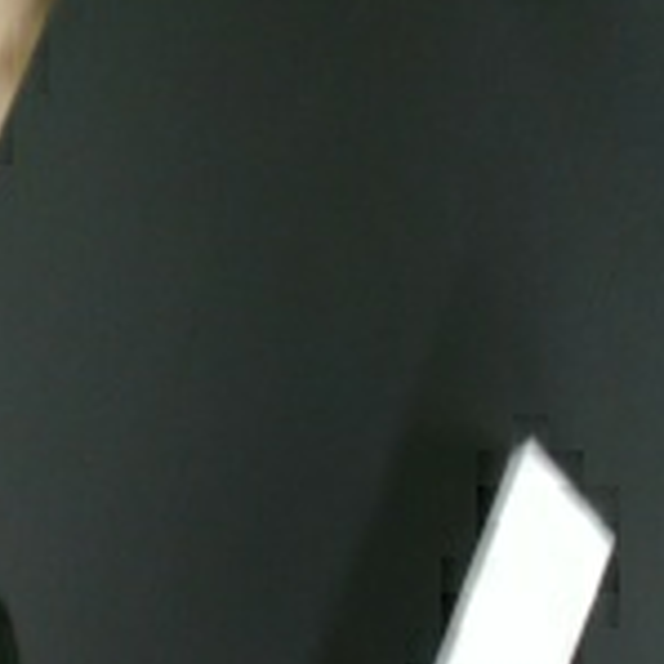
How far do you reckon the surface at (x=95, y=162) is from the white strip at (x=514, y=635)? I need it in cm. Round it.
approx 14 cm
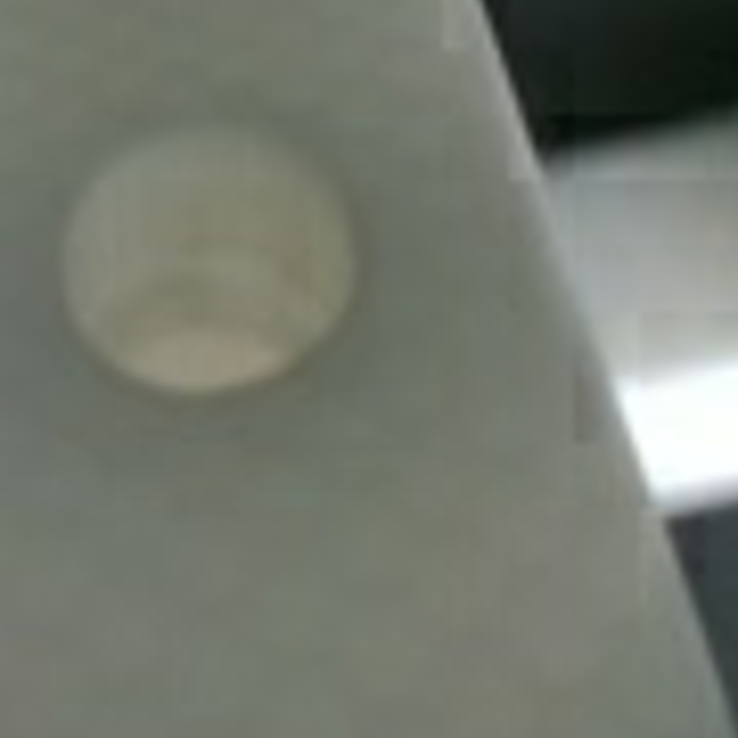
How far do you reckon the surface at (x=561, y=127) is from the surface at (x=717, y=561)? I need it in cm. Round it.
approx 8 cm
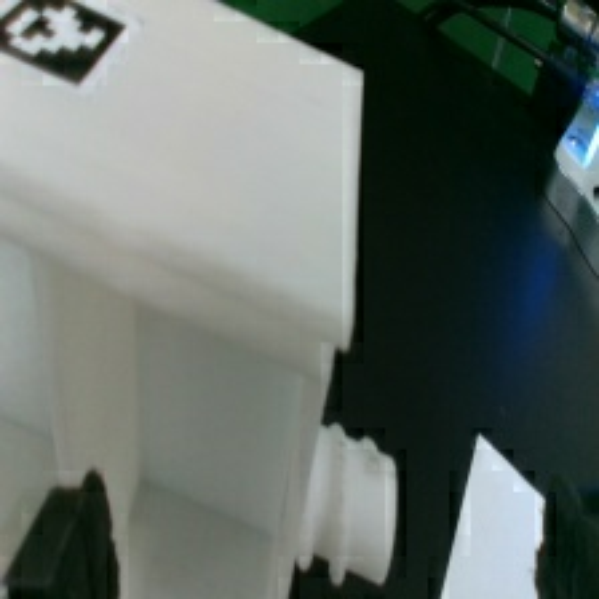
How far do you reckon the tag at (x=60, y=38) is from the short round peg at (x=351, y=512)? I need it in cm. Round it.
approx 10 cm
